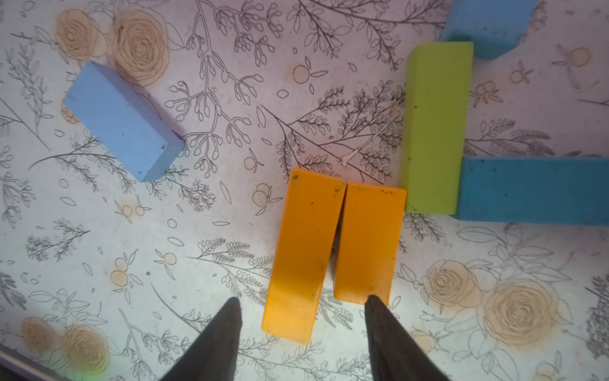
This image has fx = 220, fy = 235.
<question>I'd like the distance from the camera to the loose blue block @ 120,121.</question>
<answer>The camera is 117 mm from the loose blue block @ 120,121.</answer>
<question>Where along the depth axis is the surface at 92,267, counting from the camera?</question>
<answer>The surface at 92,267 sits about 150 mm away.</answer>
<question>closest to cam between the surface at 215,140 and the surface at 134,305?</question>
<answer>The surface at 215,140 is closer to the camera.</answer>
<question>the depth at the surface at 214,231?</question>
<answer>137 mm.</answer>
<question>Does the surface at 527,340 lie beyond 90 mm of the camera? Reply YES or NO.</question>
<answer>YES</answer>
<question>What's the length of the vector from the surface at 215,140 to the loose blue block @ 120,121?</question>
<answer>roughly 50 mm</answer>
